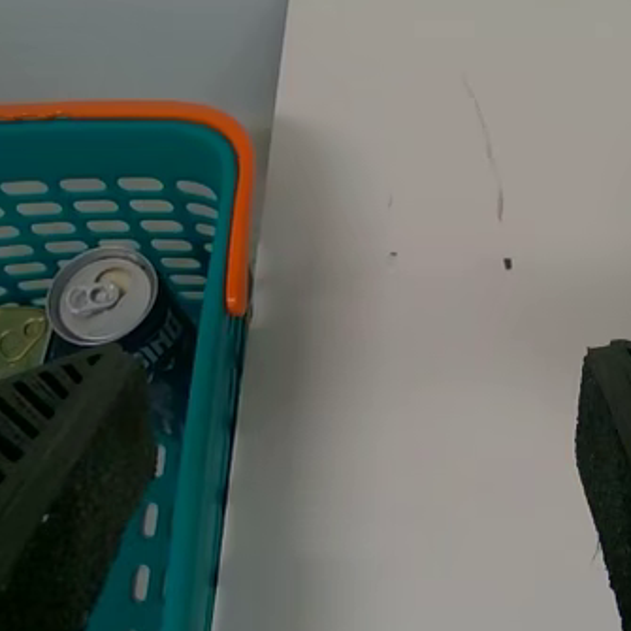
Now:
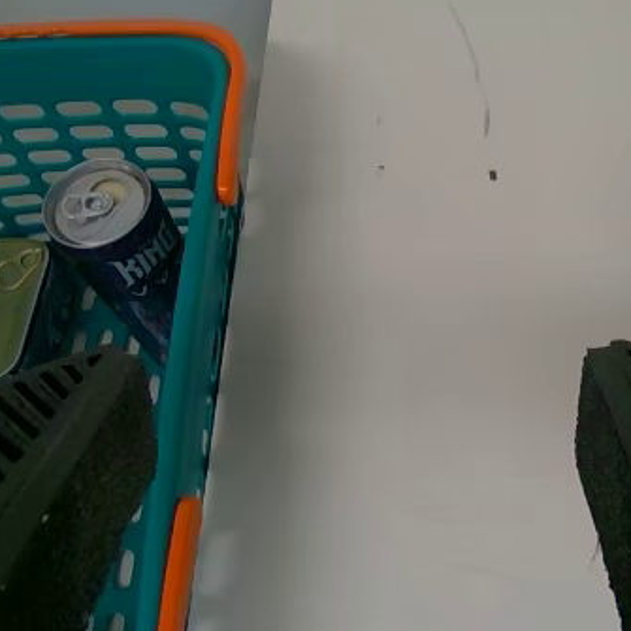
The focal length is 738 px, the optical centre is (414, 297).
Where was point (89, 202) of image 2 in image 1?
[94, 294]
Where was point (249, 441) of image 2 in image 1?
[259, 552]
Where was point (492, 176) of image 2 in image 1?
[507, 264]
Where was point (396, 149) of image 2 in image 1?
[408, 234]
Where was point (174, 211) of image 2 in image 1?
[183, 292]
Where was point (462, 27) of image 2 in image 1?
[474, 100]
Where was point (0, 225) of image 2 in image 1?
[3, 290]
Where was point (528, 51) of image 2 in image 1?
[542, 128]
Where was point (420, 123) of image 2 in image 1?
[433, 205]
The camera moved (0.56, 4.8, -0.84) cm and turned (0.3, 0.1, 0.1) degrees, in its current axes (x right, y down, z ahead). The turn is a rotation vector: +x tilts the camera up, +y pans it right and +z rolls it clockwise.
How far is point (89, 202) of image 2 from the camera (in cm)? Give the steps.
Same point in image 1: (94, 294)
Lens distortion: small
Corrected for the turn = (94, 294) rotated by (-0.3, -0.1, -0.1) degrees = (92, 298)
Disparity in y = 298 - 202 = 96 px
Pixels from centre = 298 - 297 = 1 px
Depth = (focal length * move down - pixels from centre * move ahead) / disparity = (738 * 4.8 - 1 * (-0.84)) / 96 = (3542.4 - (-0.84)) / 96 = 3543.24 / 96 = 36.9 cm
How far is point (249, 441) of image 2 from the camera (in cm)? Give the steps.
Same point in image 1: (259, 552)
Lens distortion: small
Corrected for the turn = (259, 552) rotated by (-0.3, -0.1, -0.1) degrees = (258, 557)
Disparity in y = 557 - 441 = 116 px
Pixels from centre = 557 - 297 = 260 px
Depth = (focal length * move down - pixels from centre * move ahead) / disparity = (738 * 4.8 - 260 * (-0.84)) / 116 = (3542.4 - (-218.4)) / 116 = 3760.8 / 116 = 32.4 cm
